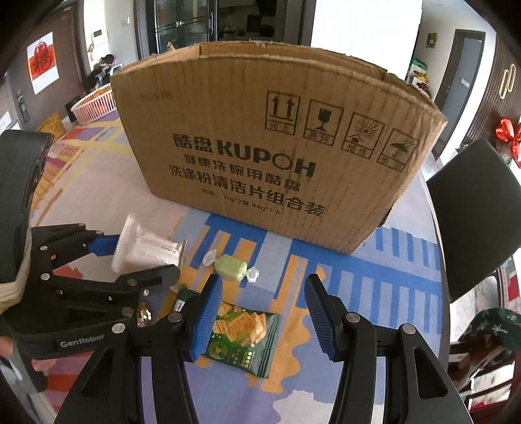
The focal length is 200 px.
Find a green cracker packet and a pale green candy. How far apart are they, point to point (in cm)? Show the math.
Green cracker packet: pixel (243, 339), depth ≈ 12.7 cm
Pale green candy: pixel (228, 267), depth ≈ 16.0 cm
Offset across the image ≈ 4.9 cm
Depth offset = 16.0 - 12.7 = 3.3 cm
Straight-line distance = sqrt(offset across the image^2 + depth offset^2) = sqrt(4.9^2 + 3.3^2) = 5.9 cm
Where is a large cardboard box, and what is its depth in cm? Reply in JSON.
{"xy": [304, 143], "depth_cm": 10.1}
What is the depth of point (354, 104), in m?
0.07
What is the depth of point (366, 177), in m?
0.10
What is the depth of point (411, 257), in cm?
18.0
